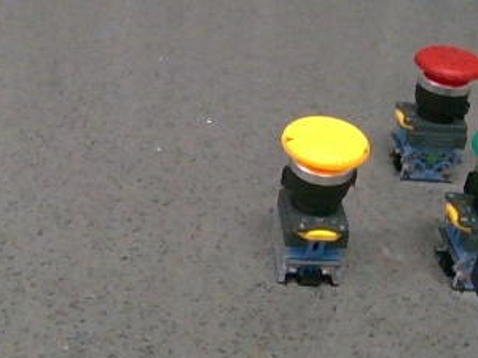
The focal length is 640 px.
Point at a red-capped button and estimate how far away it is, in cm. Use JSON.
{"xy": [450, 66], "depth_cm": 35.1}
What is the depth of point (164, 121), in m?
0.439
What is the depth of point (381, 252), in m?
0.330
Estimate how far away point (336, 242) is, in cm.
29.1
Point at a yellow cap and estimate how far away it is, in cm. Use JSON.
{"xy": [325, 145], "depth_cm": 27.9}
